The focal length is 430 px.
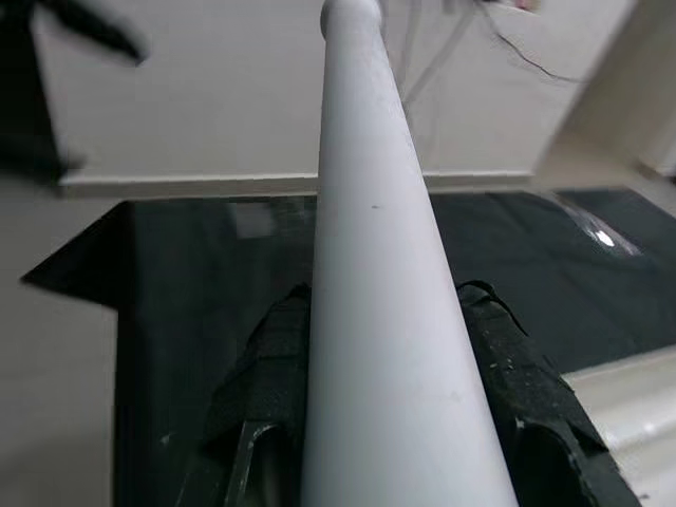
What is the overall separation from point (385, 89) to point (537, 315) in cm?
33.9

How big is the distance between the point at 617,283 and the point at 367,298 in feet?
1.642

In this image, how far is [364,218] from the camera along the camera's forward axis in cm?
8.9

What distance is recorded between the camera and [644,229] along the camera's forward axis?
591mm

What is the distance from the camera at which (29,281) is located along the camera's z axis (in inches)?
14.81

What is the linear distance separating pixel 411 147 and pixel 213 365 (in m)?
0.233

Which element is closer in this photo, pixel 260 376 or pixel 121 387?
pixel 260 376

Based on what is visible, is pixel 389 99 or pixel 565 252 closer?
pixel 389 99

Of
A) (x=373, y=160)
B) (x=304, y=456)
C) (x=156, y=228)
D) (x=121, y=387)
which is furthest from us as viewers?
(x=156, y=228)

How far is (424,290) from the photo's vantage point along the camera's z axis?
0.075m

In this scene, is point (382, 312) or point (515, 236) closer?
point (382, 312)

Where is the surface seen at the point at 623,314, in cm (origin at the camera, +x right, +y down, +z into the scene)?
(28.0, 6.7, 43.5)

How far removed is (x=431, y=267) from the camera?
0.266 feet

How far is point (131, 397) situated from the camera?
0.873 feet

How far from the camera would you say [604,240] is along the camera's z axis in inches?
21.36

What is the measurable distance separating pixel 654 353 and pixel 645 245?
9.40 inches

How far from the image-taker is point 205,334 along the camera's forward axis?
1.026 ft

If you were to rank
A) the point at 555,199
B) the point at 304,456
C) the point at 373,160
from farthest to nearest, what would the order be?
the point at 555,199 > the point at 373,160 > the point at 304,456

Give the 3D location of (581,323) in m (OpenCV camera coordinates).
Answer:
(0.225, 0.072, 0.412)

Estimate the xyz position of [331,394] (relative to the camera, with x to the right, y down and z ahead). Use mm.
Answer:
(-2, 22, 64)

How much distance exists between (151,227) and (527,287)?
37.1cm

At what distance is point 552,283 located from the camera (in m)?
0.451

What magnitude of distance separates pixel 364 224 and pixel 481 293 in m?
0.027
